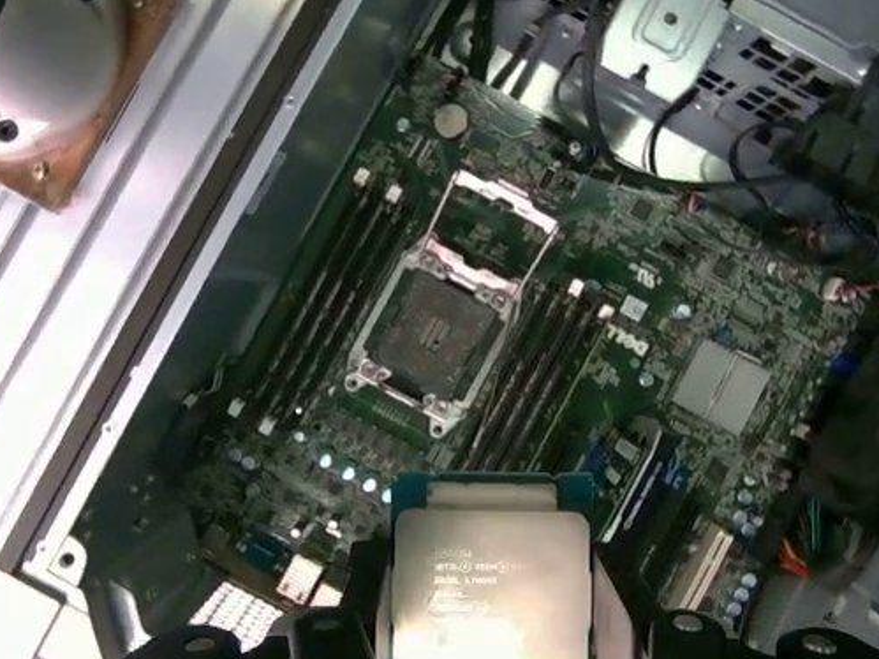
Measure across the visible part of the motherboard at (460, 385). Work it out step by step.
Physical size ≈ 30.5 cm
Endpoints: (281, 289), (749, 541)
Apparent size = √((749 - 281)² + (541 - 289)²) = 532 px
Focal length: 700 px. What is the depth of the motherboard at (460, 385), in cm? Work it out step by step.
Distance = focal length · physical size / apparent size = 700 · 30.5 / 532 = 40.1 cm
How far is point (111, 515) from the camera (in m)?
0.303
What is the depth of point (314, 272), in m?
0.404
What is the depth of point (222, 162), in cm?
25.7
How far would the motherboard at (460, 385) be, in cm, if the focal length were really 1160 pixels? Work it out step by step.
Distance = focal length · physical size / apparent size = 1160 · 30.5 / 532 = 66.5 cm
